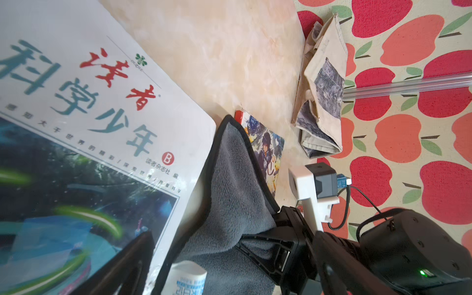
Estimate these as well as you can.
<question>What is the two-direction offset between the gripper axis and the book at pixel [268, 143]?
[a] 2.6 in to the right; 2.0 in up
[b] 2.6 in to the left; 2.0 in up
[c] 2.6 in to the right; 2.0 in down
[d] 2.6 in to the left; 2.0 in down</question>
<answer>c</answer>
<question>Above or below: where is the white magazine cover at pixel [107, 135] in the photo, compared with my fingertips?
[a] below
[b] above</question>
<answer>b</answer>
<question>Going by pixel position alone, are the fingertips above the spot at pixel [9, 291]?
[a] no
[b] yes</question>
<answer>b</answer>
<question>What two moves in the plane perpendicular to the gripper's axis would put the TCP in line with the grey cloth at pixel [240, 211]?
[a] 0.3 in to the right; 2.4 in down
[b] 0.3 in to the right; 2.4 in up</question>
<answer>a</answer>
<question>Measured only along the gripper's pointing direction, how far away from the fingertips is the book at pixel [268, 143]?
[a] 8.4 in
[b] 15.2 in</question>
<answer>a</answer>
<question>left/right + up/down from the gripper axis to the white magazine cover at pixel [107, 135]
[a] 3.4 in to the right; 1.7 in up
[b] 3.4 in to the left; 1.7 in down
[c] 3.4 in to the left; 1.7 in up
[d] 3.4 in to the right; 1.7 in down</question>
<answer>c</answer>
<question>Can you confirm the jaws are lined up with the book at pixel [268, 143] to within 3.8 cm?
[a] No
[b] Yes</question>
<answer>a</answer>
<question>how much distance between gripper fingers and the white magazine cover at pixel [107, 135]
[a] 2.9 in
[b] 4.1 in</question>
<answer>b</answer>
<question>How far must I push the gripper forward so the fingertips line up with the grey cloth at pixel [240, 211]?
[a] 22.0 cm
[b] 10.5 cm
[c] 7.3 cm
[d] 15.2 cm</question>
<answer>c</answer>
